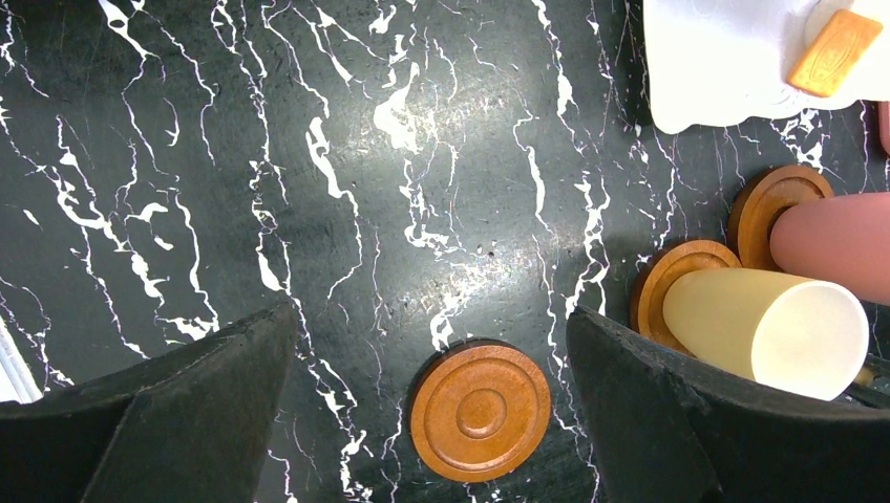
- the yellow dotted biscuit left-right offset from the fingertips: right: 31.3 centimeters
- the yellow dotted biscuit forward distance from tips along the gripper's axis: 26.3 centimeters
